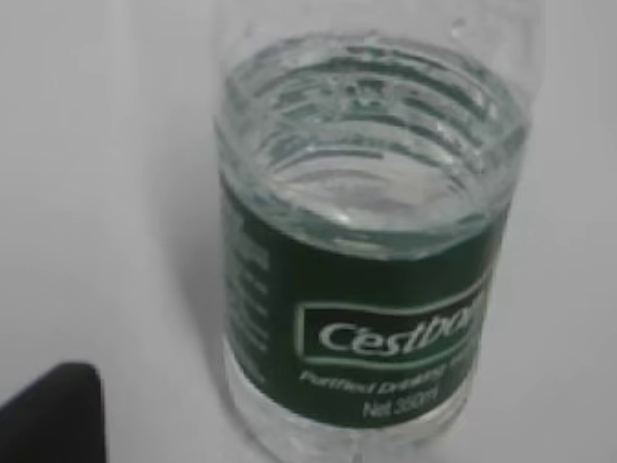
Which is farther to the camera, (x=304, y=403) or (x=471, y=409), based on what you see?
(x=471, y=409)

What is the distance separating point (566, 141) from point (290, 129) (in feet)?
0.565

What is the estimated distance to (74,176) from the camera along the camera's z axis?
0.943 feet

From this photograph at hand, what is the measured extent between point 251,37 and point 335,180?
205mm

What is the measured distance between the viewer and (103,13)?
1.166ft

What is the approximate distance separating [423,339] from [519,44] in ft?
0.686

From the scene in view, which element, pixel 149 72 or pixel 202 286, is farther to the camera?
pixel 149 72

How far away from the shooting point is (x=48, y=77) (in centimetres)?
32.4

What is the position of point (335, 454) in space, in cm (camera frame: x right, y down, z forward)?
(0.6, 4.8, 20.0)

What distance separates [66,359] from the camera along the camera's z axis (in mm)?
237

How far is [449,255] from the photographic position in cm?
15.6

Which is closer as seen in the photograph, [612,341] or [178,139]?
[612,341]

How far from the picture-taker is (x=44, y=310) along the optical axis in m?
0.249

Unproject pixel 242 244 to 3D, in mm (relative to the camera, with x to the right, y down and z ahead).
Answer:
(-12, 2, 168)

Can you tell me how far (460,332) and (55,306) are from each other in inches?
4.74

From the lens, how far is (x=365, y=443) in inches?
7.69

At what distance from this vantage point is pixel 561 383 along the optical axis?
0.757ft

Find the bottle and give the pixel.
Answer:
(367, 130)
